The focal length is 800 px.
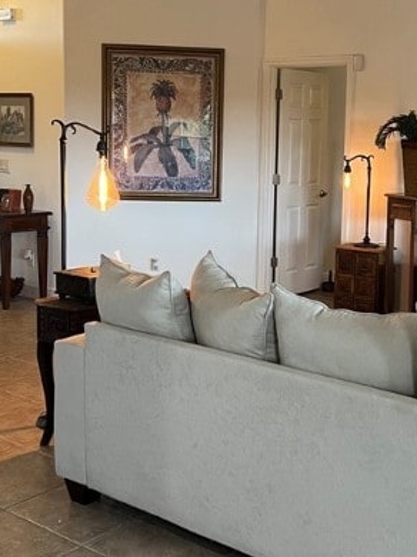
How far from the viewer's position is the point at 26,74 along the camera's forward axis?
23.1ft

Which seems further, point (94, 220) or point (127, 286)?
point (94, 220)

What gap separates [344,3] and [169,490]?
4208 mm

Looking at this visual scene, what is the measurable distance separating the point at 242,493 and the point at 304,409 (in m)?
0.40

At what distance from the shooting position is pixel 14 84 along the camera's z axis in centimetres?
714

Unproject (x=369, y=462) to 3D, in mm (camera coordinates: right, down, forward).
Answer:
(461, 522, 2308)

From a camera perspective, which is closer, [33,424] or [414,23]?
[33,424]

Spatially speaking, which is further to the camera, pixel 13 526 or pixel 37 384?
pixel 37 384

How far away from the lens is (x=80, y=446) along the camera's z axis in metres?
3.14

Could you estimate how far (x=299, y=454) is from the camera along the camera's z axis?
97.2 inches

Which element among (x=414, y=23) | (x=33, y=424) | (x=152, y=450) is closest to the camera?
(x=152, y=450)

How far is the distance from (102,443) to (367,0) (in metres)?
4.04

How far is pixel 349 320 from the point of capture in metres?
2.46

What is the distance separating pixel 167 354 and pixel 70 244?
13.1 ft

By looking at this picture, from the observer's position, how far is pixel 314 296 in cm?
711

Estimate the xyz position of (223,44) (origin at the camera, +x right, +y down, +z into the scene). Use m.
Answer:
(0.12, -1.86, 6.26)

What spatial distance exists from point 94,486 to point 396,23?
3987 mm

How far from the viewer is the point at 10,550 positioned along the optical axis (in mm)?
2911

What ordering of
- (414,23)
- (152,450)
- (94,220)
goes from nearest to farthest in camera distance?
(152,450), (414,23), (94,220)

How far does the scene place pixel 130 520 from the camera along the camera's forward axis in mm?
3118

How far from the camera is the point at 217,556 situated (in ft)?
9.39

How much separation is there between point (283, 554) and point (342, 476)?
0.38 m

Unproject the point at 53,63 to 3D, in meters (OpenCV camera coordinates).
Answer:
(-1.32, -1.83, 6.76)
